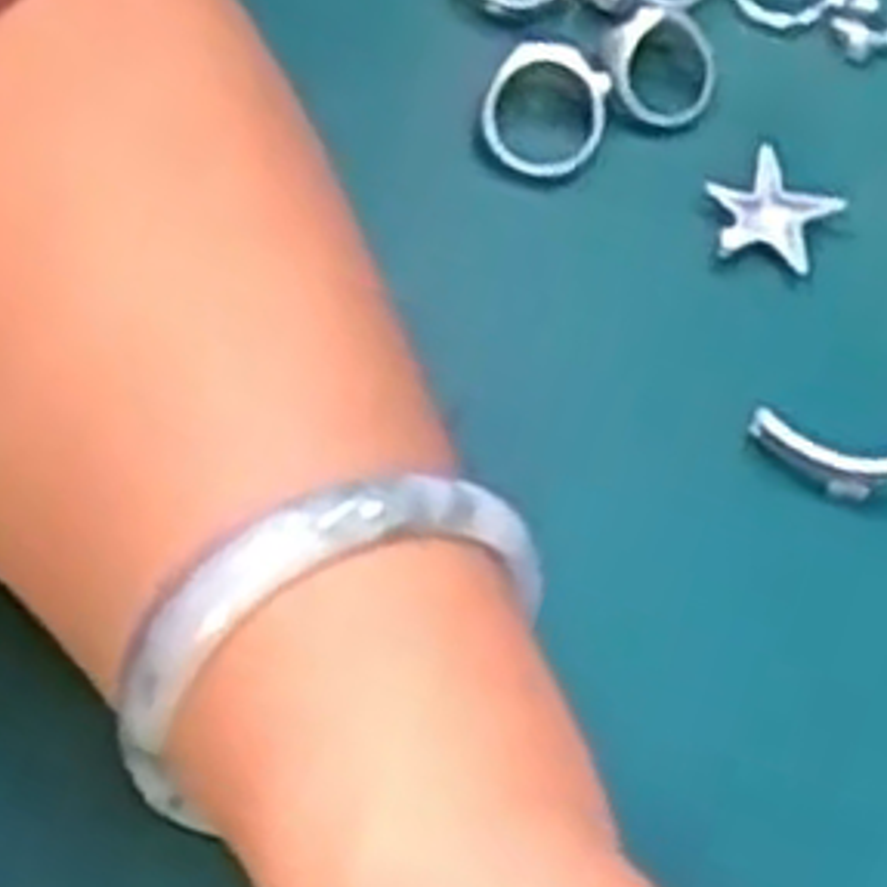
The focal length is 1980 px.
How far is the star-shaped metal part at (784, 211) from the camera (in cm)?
37.4
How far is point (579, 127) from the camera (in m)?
0.38
